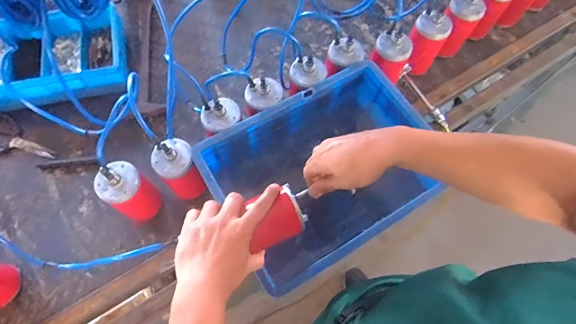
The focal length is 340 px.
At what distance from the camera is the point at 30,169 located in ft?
2.404

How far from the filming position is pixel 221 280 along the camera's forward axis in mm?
422

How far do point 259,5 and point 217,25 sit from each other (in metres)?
0.126

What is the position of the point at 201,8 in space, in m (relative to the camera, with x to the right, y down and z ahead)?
(-0.227, -0.402, 0.896)

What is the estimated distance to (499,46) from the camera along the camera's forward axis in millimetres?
910

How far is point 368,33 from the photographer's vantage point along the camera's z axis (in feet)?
2.927

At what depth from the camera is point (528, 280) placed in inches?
11.77

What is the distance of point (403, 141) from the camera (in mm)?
420

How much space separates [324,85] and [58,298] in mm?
642

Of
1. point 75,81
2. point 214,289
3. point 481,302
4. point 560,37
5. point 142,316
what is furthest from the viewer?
point 560,37

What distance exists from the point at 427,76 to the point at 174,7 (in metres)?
0.704

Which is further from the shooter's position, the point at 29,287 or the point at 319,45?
the point at 319,45

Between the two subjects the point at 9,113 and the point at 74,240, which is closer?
the point at 74,240

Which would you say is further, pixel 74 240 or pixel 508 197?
pixel 74 240

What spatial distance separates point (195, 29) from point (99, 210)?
49.6 cm

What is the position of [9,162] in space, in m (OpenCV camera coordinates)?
(-0.599, 0.002, 0.739)

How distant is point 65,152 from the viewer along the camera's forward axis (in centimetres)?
74.6

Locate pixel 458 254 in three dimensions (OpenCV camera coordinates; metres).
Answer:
(0.664, 0.360, 1.334)

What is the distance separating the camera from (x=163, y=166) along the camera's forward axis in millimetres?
603

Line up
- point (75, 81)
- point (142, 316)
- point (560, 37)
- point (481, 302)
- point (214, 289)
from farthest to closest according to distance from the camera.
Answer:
point (560, 37)
point (75, 81)
point (142, 316)
point (214, 289)
point (481, 302)

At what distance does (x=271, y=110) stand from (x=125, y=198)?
29.7 centimetres

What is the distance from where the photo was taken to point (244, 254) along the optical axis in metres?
0.464

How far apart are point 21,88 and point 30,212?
10.35 inches
